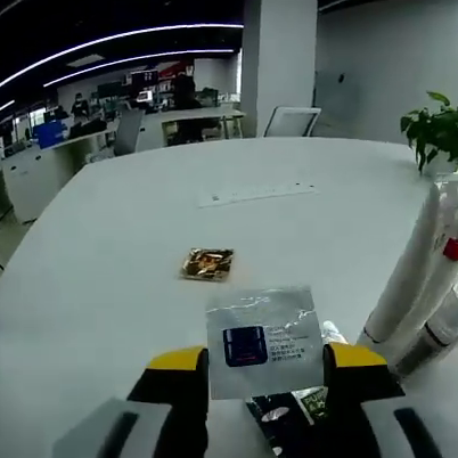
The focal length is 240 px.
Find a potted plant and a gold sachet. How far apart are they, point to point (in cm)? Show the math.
Potted plant: pixel (446, 135), depth ≈ 60.2 cm
Gold sachet: pixel (207, 263), depth ≈ 32.4 cm
Offset in the image plane ≈ 80.9 cm
Depth offset = 60.2 − 32.4 = 27.8 cm
Distance = √(offset in the image plane² + depth offset²) = √(80.9² + 27.8²) = 85.5 cm
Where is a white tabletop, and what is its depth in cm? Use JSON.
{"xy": [123, 238], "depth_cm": 36.7}
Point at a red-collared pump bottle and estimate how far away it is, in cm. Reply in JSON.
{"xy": [456, 243], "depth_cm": 15.2}
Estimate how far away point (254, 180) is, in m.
0.584
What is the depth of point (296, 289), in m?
0.143
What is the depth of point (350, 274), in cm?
31.6
